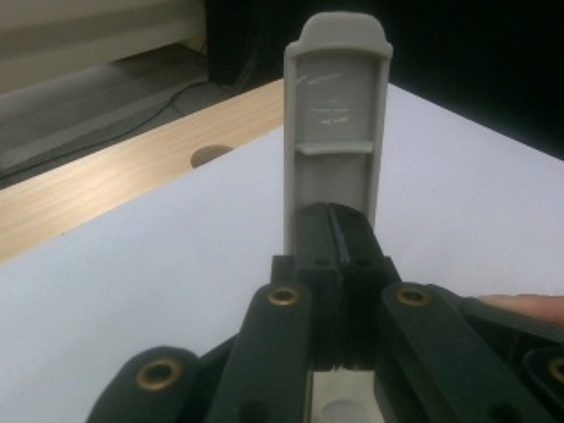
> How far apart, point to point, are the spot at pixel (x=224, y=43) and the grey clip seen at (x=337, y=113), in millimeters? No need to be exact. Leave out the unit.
1534
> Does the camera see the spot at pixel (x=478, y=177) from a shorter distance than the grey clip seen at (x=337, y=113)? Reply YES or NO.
NO
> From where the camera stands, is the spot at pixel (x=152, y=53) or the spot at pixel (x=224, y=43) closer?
spot at pixel (x=224, y=43)
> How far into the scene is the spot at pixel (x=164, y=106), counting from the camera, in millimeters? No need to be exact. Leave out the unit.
1646
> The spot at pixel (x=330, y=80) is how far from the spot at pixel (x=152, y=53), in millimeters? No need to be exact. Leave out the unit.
2114
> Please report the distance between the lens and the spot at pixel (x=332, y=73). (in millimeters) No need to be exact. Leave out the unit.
125
